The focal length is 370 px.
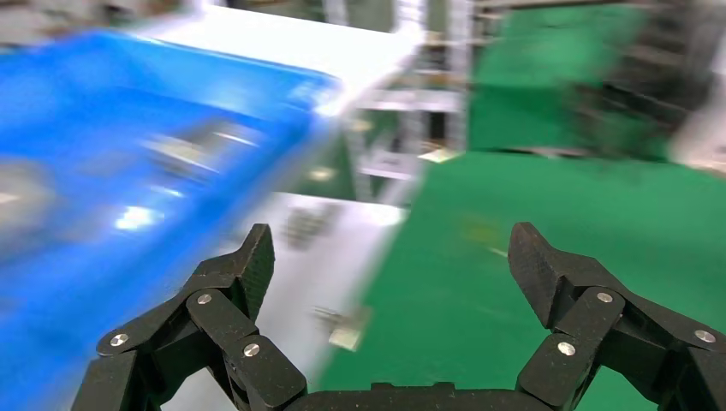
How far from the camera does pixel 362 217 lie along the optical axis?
963 mm

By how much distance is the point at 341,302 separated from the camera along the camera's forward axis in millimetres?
749

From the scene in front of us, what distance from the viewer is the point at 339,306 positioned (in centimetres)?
74.1

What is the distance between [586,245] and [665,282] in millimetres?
115

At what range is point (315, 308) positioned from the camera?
74.7cm

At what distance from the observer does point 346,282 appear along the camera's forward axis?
2.598ft

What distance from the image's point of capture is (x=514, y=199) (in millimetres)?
741

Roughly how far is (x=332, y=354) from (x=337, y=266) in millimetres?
322

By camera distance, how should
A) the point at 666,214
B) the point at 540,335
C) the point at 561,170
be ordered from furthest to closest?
the point at 561,170 → the point at 666,214 → the point at 540,335

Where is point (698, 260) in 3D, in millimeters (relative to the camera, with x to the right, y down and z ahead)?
(504, 76, 556)

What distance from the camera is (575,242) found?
622 mm

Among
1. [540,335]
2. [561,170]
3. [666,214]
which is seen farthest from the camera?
[561,170]

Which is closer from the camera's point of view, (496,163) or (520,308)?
(520,308)

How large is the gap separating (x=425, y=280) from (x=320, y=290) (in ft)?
0.883

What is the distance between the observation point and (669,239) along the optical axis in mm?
598

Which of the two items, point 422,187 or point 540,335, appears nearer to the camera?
point 540,335

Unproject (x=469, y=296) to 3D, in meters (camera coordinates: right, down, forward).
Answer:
(0.160, 0.132, 0.565)

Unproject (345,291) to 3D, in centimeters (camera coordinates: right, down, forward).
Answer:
(-3.8, 16.9, 77.1)

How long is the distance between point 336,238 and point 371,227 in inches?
3.66

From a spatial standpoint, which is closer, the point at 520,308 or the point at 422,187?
the point at 520,308

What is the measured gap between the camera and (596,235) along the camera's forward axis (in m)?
0.629

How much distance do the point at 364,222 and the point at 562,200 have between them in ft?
1.474

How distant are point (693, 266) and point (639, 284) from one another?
0.093m
